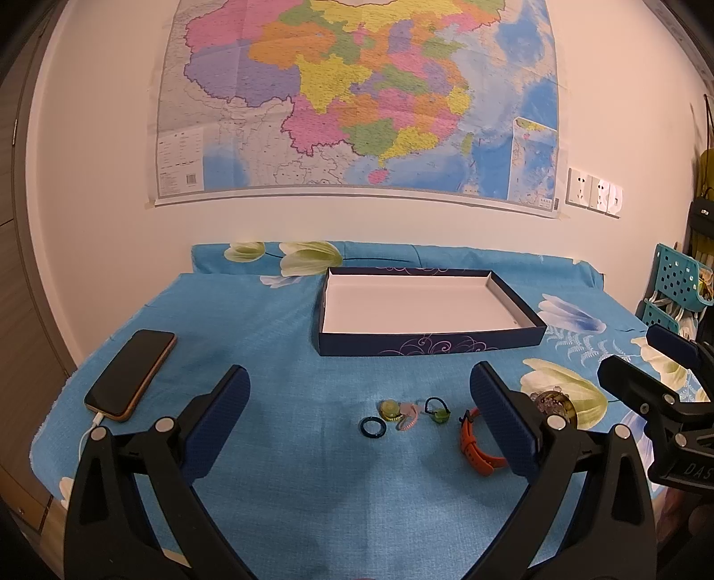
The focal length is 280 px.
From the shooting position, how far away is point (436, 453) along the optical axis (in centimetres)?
18.9

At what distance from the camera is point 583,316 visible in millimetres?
378

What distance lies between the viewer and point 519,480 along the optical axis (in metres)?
0.153

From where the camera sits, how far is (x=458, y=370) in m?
0.282

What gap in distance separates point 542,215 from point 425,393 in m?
0.515

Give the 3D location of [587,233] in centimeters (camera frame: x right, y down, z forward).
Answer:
(59.9, -14.3, 52.4)

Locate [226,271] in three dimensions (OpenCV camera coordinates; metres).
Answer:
(-0.274, -0.033, 0.523)

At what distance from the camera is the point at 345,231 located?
52.9 centimetres

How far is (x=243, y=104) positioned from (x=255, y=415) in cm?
52.6

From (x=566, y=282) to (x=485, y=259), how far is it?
240mm

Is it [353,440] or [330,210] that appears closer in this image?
[353,440]

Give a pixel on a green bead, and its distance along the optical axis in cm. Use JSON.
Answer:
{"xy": [439, 414], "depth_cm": 22.1}

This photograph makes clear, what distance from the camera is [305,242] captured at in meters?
0.526

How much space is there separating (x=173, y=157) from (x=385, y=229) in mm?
492

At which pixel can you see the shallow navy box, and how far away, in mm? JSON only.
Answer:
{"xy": [429, 345], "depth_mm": 301}

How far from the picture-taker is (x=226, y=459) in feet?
0.553

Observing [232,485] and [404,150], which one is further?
[404,150]

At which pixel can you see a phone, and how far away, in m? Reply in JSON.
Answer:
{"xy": [131, 372], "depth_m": 0.220}

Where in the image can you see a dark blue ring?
(371, 426)

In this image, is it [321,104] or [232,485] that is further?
[321,104]

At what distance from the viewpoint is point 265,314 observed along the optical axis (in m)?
0.367
